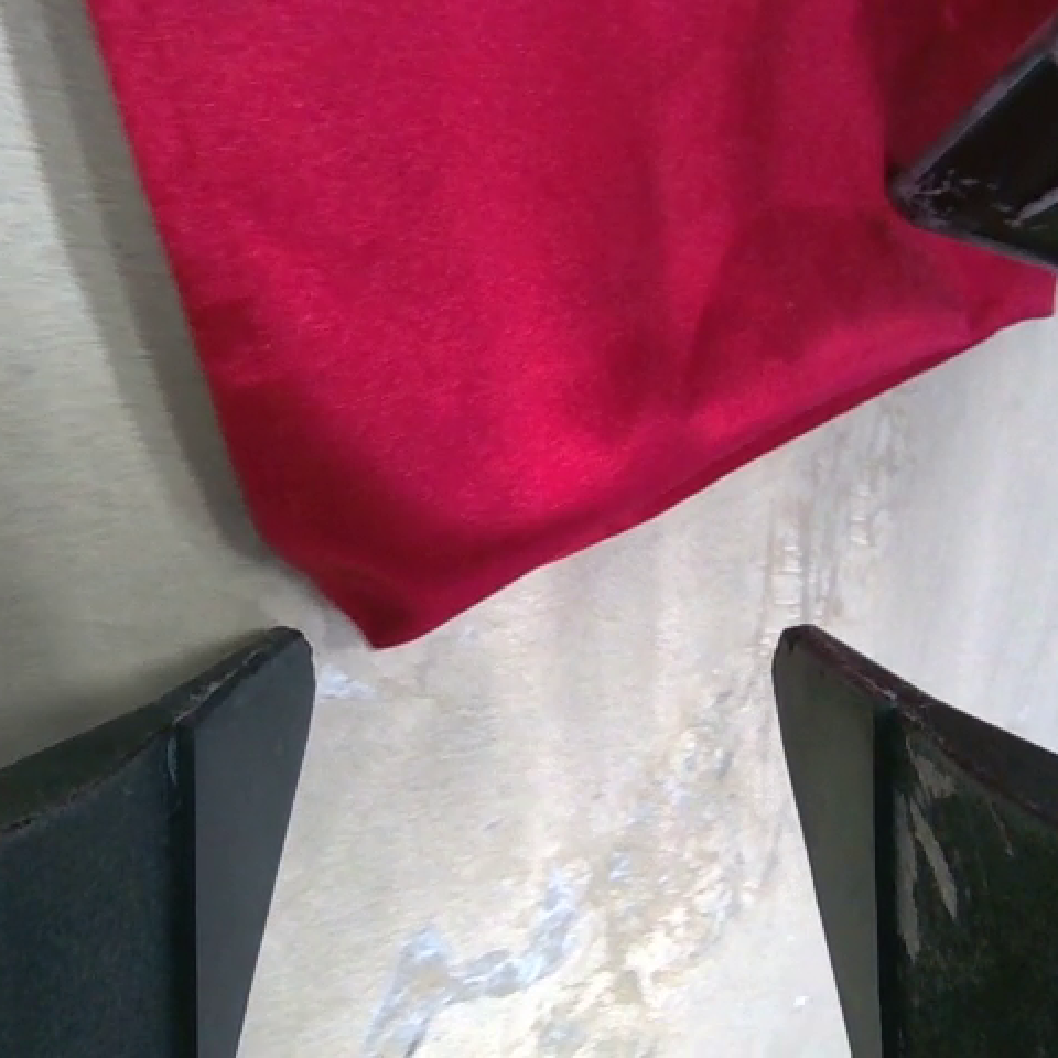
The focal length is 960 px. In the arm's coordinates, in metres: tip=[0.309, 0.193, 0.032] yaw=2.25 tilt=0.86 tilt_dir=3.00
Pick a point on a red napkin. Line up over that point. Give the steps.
Red napkin: at (554, 265)
Going straight down, the gripper lands at: (465, 604)
Error right in the picture: about 0.020 m
Error up in the picture: about 0.056 m
Picture right, in the arm's axes = (cos(yaw), sin(yaw)) = (cos(2.25), sin(2.25)) = (-0.628, 0.778)
Picture up, in the arm's axes = (-sin(yaw), cos(yaw)) = (-0.778, -0.628)
Move = error right * picture right + error up * picture up = 0.020 * (-0.628, 0.778) + 0.056 * (-0.778, -0.628) = (-0.056, -0.020) m
Goal = tip + move = (0.309, 0.193) + (-0.056, -0.020) = (0.253, 0.173) m
Length of the move = sqrt((-0.056)^2 + (-0.020)^2) = 0.059 m
Lined up before moving (within 0.02 m)? 0.059 >= 0.02, so no
